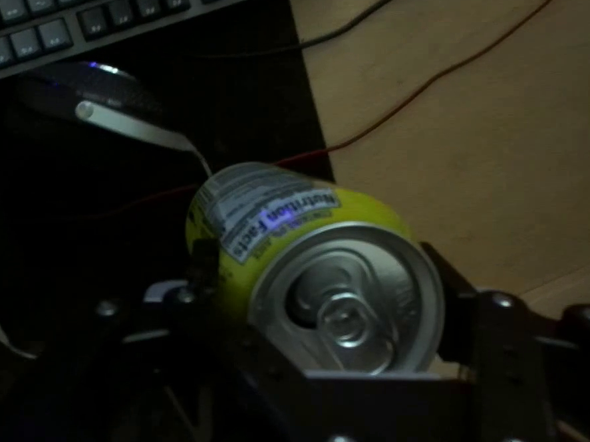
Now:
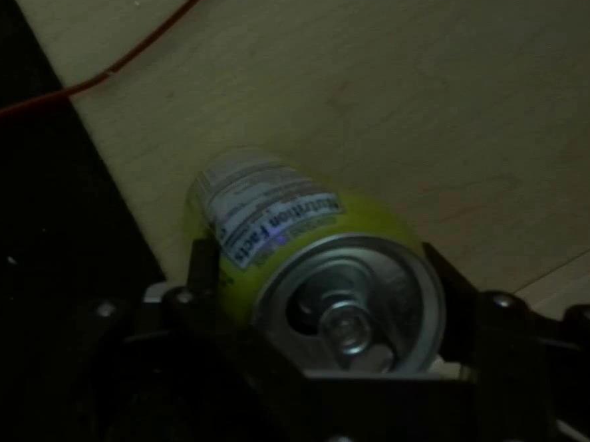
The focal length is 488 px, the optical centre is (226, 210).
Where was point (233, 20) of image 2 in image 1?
[417, 114]
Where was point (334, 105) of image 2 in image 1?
[461, 161]
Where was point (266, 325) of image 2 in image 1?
moved
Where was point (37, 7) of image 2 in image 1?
[326, 103]
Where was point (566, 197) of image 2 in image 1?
[584, 224]
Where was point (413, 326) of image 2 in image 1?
moved
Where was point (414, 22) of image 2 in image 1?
[508, 121]
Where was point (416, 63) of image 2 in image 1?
[507, 142]
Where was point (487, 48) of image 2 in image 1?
[545, 137]
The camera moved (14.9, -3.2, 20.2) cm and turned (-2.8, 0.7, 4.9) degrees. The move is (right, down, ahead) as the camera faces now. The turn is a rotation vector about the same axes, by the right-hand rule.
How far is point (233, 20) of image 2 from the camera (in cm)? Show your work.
Match in image 1: (417, 114)
Lens distortion: small
Without the rotation = (417, 114) rotated by (2.8, -0.7, -4.9) degrees = (402, 74)
Disparity in x = 402 - 233 = 169 px
Pixels from centre = 402 - 226 = 176 px
Depth = (focal length * move right - pixels from centre * move ahead) / disparity = (488 * 14.9 - 176 * 20.2) / 169 = (7271.2 - 3555.2) / 169 = 3716 / 169 = 22.0 cm
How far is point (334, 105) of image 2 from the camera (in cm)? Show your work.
Match in image 1: (461, 161)
Lens distortion: small
Without the rotation = (461, 161) rotated by (2.8, -0.7, -4.9) degrees = (449, 117)
Disparity in x = 449 - 334 = 115 px
Pixels from centre = 449 - 226 = 223 px
Depth = (focal length * move right - pixels from centre * move ahead) / disparity = (488 * 14.9 - 223 * 20.2) / 115 = (7271.2 - 4504.6) / 115 = 2766.6 / 115 = 24.1 cm
